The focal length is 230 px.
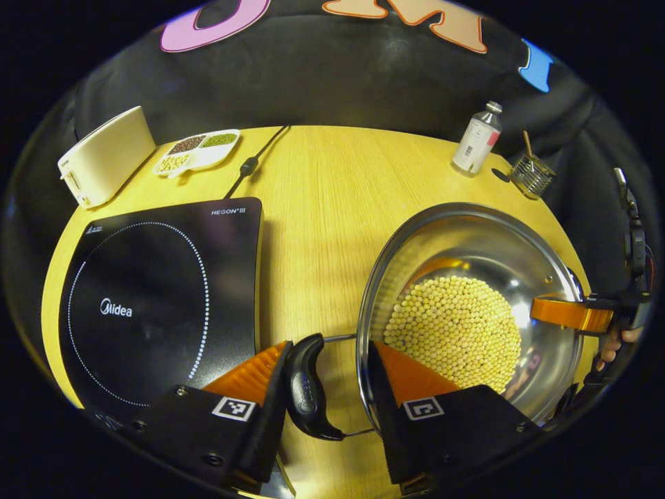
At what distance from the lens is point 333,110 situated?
38.2 centimetres

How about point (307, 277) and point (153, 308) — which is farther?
point (307, 277)

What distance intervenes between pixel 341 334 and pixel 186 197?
0.28 meters

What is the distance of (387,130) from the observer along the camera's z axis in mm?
421

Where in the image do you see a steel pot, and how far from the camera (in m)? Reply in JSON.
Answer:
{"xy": [497, 253], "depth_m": 0.194}

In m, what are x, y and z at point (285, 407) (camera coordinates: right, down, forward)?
(-0.024, 0.092, 0.084)

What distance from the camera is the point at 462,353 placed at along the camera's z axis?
167 mm

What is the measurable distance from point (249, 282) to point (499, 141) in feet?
2.27

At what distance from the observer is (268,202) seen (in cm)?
26.0

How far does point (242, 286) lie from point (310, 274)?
0.08 meters

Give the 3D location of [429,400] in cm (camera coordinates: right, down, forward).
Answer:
(3.9, 6.8, 6.2)

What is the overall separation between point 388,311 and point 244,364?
130 millimetres

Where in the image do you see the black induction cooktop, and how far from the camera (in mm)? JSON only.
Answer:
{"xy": [157, 298], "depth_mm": 129}

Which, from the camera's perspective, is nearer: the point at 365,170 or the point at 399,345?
the point at 399,345

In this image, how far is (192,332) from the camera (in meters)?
0.12

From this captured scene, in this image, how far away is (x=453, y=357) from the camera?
0.16 meters

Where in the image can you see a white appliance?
(105, 156)

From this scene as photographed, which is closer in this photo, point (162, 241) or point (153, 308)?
point (153, 308)

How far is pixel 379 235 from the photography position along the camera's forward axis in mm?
245

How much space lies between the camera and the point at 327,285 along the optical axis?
0.20 m
